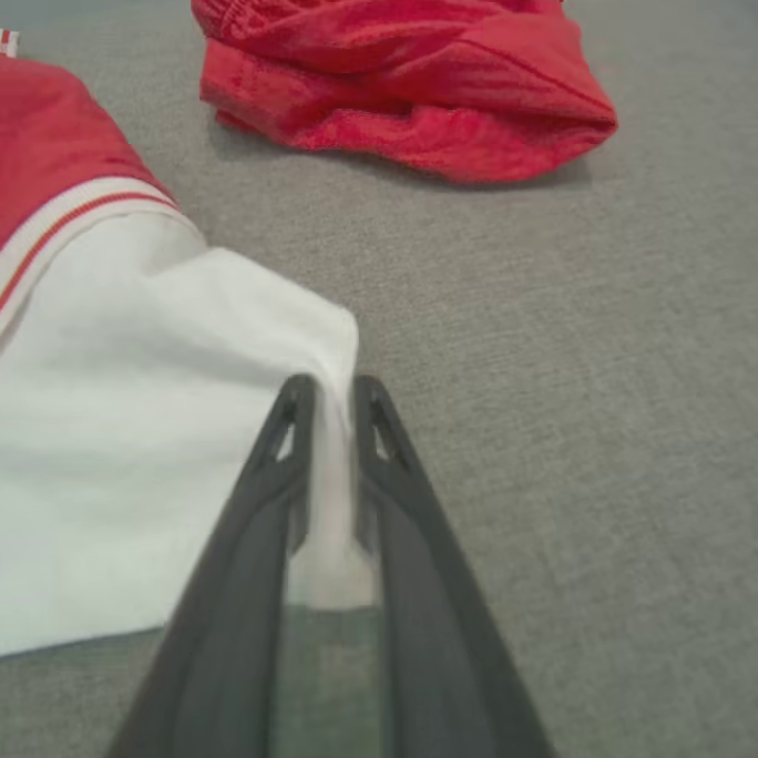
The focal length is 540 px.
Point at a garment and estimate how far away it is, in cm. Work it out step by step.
Position in the image: (412, 64)
Opposite edges: (202, 74), (592, 74)
Apparent span = 592 - 202 = 390 px
Real span ~ 12.5 cm
Distance from the camera = focal length * real span / apparent span = 540 * 12.5 / 390 = 17.3 cm
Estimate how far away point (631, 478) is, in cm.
13.3
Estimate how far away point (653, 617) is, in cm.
11.8
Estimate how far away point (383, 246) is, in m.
0.17
